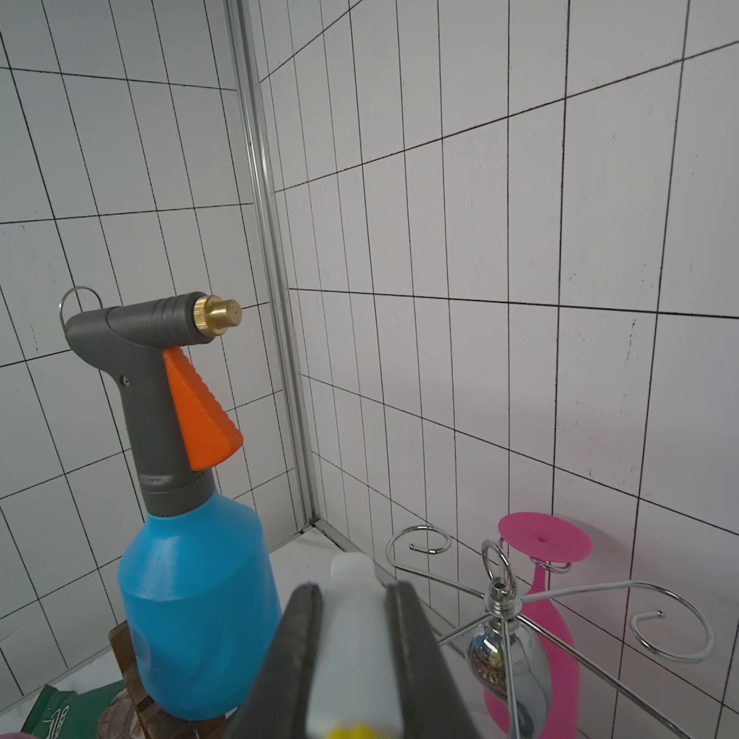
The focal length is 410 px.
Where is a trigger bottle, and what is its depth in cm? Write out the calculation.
Pixel: (195, 565)
Endpoints: (149, 302), (231, 709)
Apparent size = √((231 − 149)² + (709 − 302)²) = 415 px
True size ≈ 23.5 cm
Depth = focal length × true size / apparent size = 410 × 23.5 / 415 = 23.2 cm
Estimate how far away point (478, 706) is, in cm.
6.1
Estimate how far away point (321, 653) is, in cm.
7.1
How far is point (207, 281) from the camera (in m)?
0.726
